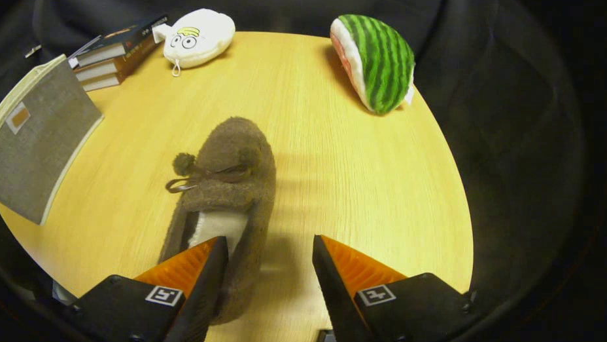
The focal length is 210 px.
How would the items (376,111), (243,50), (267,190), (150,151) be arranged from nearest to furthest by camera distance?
1. (267,190)
2. (150,151)
3. (376,111)
4. (243,50)

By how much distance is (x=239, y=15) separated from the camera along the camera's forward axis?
0.520 m

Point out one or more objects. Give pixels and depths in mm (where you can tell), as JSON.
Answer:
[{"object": "watermelon-slice plush", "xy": [377, 61], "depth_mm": 286}, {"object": "brown fuzzy shoe", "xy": [227, 186], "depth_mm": 154}, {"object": "grey fabric storage box", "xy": [34, 140]}, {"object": "white plush toy", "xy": [197, 37], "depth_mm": 309}, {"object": "wooden table", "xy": [362, 173], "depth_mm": 279}]

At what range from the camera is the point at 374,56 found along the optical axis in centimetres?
28.4

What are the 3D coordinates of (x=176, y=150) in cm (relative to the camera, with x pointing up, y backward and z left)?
(3.1, -26.0, 17.4)

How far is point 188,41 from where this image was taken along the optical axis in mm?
303

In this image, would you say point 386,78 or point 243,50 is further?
point 243,50

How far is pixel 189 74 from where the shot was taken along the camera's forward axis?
358 millimetres

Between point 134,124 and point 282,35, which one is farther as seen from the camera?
point 282,35

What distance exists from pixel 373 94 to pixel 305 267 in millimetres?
301

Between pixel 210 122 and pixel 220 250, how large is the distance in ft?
0.781

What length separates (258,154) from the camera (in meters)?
0.183

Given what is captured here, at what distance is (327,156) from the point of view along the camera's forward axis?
0.939ft

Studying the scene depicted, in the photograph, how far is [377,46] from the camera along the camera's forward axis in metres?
0.280

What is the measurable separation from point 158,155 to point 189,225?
0.168 meters

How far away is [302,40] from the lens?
504 mm

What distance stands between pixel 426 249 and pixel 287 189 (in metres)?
0.202

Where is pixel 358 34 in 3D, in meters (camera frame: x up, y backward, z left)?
(0.262, -0.289, -0.104)
